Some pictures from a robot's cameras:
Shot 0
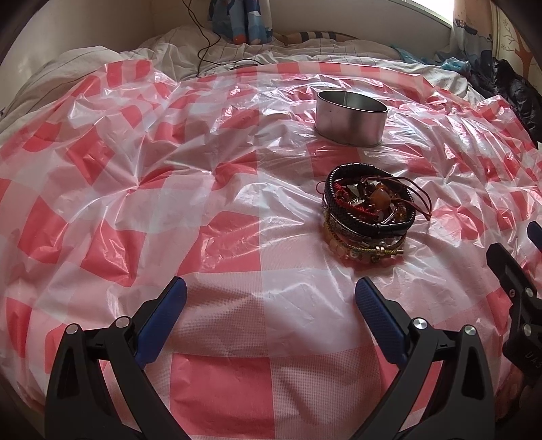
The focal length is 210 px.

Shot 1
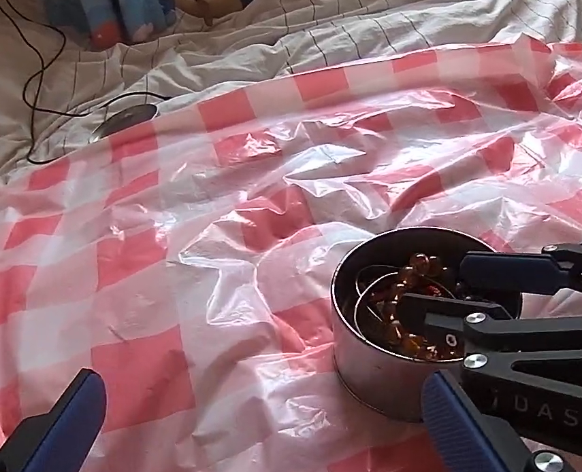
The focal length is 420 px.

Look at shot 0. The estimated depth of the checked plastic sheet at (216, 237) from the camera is 15 cm.
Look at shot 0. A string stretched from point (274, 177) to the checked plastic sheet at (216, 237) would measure 9 cm.
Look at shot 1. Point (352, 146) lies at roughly 38 cm from the camera.
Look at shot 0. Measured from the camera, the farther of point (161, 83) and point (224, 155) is point (161, 83).
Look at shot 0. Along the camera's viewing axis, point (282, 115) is 28 cm out.
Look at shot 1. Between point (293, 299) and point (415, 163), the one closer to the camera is point (293, 299).
